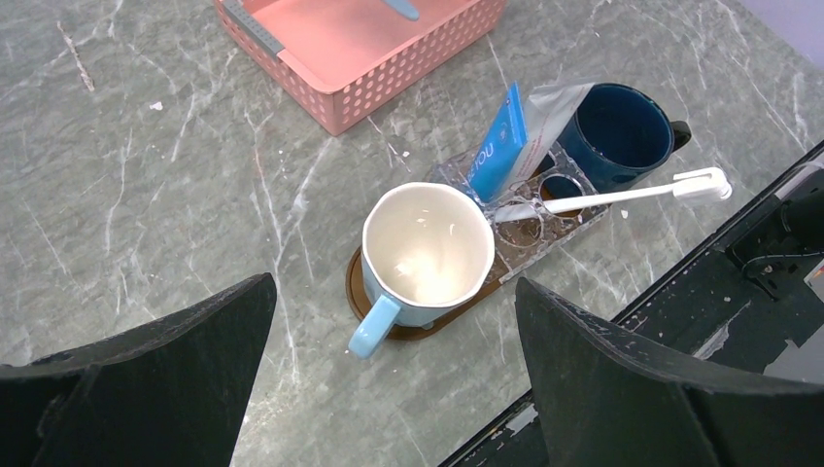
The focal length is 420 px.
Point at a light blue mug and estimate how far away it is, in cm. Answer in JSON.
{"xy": [428, 247], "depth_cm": 29.5}
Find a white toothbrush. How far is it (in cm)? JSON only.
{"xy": [702, 187], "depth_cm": 25.8}
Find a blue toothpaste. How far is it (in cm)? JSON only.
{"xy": [504, 141], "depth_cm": 26.9}
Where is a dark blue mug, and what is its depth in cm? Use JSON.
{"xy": [619, 138], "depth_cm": 40.2}
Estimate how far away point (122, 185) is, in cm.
39.0
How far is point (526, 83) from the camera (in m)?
0.503
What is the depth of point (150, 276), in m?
0.363
